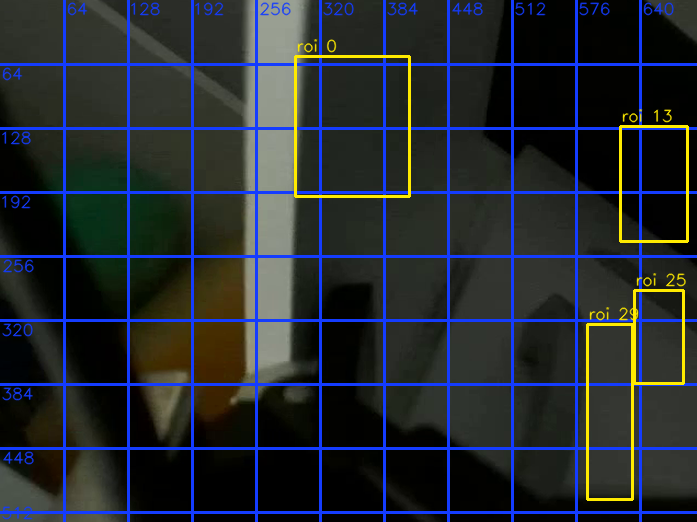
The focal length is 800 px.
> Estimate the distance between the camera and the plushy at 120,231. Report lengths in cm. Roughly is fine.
33
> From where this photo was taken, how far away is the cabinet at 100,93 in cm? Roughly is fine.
35
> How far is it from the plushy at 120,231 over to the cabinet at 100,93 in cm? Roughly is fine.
6
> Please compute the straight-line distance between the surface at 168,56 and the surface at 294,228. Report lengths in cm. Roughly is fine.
24
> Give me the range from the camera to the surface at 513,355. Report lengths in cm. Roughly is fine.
27
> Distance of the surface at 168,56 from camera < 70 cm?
yes
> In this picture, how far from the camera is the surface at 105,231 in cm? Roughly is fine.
33
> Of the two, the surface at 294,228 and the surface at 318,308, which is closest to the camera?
surface at 294,228
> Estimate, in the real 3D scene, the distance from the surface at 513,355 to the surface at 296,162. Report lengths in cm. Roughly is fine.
17
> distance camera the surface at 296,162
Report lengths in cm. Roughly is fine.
12
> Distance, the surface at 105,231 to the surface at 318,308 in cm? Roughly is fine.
21
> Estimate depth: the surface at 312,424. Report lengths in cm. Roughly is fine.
11
